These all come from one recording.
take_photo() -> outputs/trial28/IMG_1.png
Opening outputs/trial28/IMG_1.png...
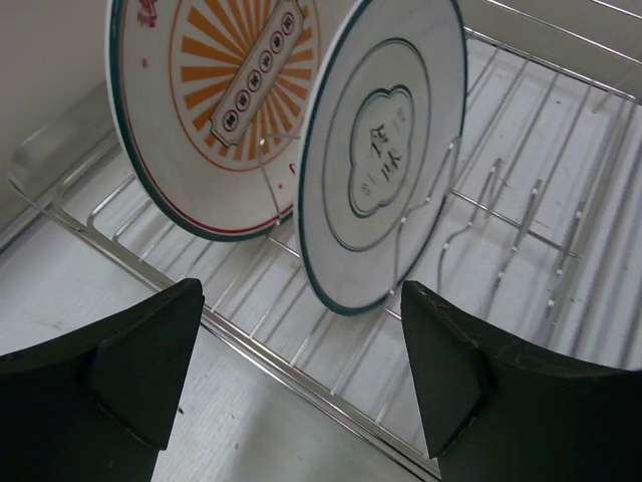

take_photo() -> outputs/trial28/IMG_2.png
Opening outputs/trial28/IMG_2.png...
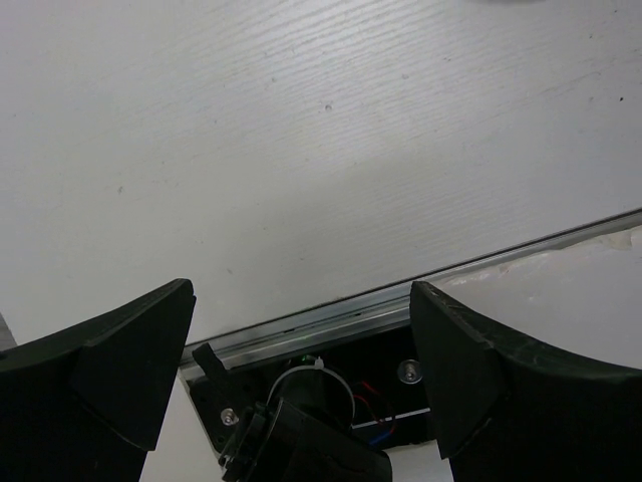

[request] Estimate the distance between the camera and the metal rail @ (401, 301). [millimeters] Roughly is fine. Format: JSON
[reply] {"value_mm": 292}
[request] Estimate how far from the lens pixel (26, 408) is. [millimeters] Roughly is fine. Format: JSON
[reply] {"value_mm": 66}
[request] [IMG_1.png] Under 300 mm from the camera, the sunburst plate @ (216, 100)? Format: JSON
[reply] {"value": true}
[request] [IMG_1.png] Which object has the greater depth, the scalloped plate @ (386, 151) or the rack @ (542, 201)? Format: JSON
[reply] {"value": "rack"}
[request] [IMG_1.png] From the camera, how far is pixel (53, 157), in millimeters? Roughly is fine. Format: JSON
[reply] {"value_mm": 314}
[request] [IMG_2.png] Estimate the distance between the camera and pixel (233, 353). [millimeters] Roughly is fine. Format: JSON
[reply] {"value_mm": 321}
